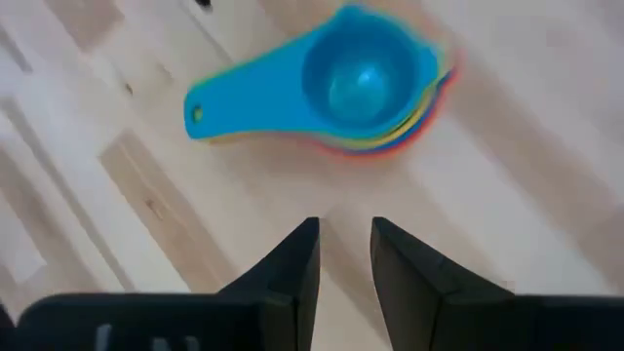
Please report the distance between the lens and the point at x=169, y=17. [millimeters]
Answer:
About 246 mm.
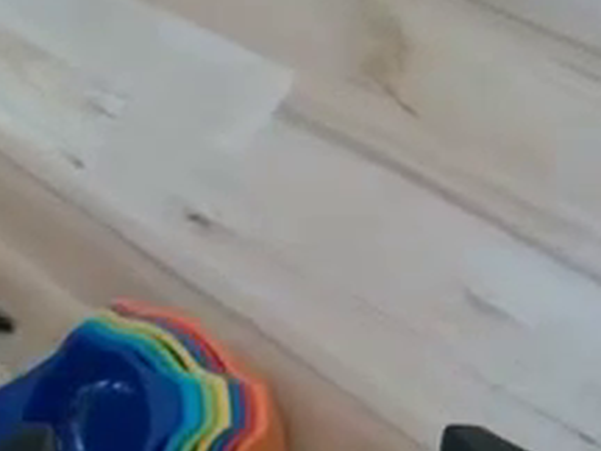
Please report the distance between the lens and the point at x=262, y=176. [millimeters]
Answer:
About 373 mm.
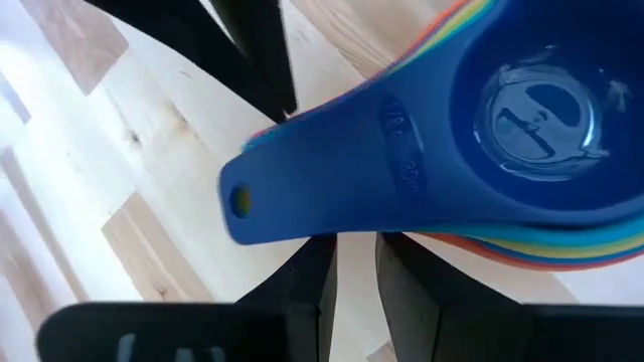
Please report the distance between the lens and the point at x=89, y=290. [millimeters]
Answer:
About 202 mm.
